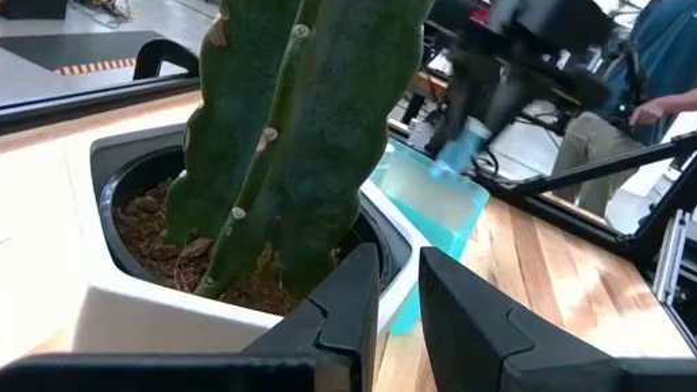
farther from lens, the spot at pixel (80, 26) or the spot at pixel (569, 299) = spot at pixel (80, 26)
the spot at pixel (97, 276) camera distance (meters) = 0.12
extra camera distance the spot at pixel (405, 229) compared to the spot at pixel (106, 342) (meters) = 0.08
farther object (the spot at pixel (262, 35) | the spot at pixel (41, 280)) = spot at pixel (41, 280)
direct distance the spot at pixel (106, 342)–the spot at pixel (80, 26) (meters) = 3.89
